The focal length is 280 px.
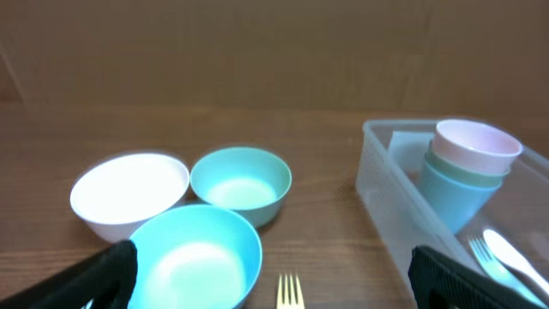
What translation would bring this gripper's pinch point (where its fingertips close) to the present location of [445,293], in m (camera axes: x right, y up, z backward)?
(0.048, -0.004, 0.019)

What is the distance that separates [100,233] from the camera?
0.275 meters

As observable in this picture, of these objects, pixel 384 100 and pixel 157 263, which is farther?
pixel 384 100

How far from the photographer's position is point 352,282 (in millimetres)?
276

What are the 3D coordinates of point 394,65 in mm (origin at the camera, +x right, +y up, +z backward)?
(255, 193, -596)

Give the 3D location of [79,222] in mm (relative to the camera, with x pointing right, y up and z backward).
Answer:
(-224, -77, -315)

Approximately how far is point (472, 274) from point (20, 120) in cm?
68.1

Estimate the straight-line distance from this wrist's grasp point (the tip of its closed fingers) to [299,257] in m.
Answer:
0.217

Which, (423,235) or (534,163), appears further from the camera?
(534,163)

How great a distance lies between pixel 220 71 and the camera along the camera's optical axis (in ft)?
1.869

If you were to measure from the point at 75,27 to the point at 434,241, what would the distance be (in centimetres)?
64.3

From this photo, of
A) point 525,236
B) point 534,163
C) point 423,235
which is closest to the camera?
point 423,235

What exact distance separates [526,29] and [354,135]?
43.6 centimetres

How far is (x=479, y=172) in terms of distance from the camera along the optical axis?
0.262 m

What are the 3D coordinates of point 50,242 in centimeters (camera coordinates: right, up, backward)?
(-23.8, -9.1, -29.0)

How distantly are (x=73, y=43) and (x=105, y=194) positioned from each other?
369 mm

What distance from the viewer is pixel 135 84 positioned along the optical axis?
570 mm

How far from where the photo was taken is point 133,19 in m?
0.503

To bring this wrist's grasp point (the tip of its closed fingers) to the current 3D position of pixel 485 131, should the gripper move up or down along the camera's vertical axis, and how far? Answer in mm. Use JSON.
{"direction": "up", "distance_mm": 59}

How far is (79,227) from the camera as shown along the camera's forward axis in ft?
1.017

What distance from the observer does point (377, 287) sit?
0.896 ft

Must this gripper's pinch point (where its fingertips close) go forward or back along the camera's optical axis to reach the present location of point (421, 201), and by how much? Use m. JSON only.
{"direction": "forward", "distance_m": 0.141}

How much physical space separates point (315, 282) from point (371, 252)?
7.7 cm

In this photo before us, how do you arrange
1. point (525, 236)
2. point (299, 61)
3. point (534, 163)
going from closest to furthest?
point (534, 163) < point (525, 236) < point (299, 61)

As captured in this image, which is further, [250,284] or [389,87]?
[389,87]

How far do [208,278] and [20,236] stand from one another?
213 millimetres

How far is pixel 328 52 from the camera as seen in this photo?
1.863 feet
